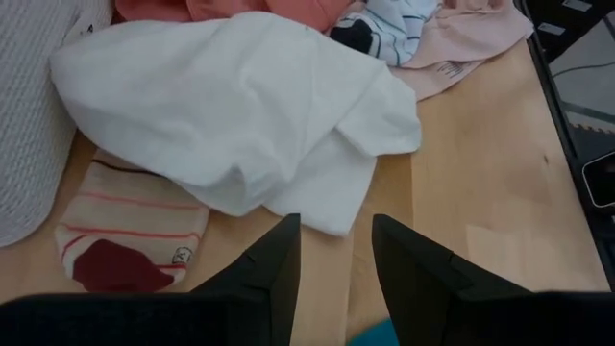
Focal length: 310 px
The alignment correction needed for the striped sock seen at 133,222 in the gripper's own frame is 0.111 m left and 0.029 m down.
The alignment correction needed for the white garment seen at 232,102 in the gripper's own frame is 0.055 m left and 0.034 m up.
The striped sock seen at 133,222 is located 0.129 m from the end effector's fingertips.
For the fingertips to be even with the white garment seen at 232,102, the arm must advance 0.083 m.
